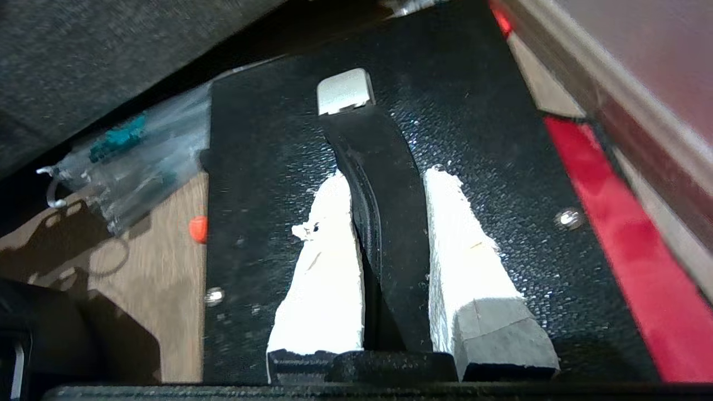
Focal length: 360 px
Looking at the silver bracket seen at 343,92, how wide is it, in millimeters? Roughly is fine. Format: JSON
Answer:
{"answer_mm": 22}
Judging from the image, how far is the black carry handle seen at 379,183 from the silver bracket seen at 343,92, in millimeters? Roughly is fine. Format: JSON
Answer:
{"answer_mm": 45}
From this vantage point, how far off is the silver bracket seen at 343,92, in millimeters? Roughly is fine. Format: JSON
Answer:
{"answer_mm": 140}
